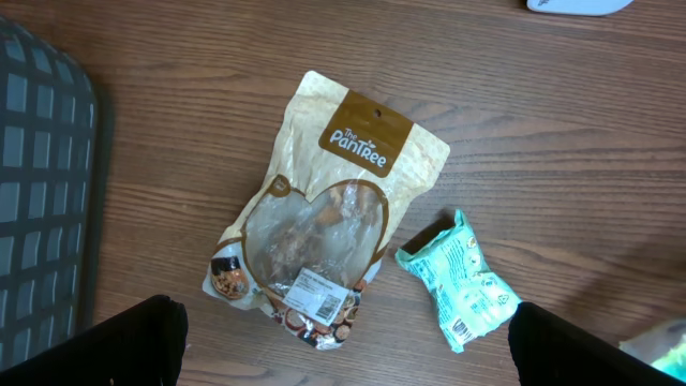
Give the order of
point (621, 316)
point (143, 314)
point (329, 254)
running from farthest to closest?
point (621, 316) → point (329, 254) → point (143, 314)

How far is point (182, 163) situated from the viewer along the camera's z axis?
1.129 ft

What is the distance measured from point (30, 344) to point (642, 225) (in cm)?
53.7

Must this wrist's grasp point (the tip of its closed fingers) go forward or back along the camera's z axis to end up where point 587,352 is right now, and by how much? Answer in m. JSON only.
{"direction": "back", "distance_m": 0.029}

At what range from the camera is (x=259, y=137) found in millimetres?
341

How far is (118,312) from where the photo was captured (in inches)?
13.82

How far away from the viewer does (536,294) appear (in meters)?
0.335

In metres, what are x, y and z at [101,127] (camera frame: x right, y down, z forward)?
(-0.241, -0.066, 0.342)

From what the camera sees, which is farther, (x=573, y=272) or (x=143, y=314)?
(x=573, y=272)

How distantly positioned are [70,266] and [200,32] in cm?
24.5

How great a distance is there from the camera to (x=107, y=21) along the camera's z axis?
343mm

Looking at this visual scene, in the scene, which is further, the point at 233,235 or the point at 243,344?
the point at 243,344

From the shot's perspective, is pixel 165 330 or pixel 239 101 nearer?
pixel 165 330

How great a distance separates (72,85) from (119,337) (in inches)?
11.30

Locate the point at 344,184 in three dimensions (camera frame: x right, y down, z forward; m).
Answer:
(0.000, -0.008, 0.307)

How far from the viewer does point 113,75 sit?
1.130 feet

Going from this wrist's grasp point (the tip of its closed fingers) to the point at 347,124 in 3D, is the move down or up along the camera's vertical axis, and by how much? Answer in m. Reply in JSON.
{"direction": "up", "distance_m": 0.095}

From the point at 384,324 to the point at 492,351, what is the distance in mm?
109

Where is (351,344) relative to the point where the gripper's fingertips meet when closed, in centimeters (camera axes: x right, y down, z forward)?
(0.8, 11.5, 24.7)

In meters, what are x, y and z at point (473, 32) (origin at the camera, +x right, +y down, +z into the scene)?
(0.124, -0.155, 0.332)

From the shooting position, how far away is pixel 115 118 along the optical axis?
13.60 inches

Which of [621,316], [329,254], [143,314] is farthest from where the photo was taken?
[621,316]

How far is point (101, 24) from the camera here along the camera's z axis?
34.4cm

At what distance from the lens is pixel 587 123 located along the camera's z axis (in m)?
0.330

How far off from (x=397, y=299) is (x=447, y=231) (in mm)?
89

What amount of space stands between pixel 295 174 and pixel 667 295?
0.373 m

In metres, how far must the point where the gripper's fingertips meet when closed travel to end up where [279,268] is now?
0.222
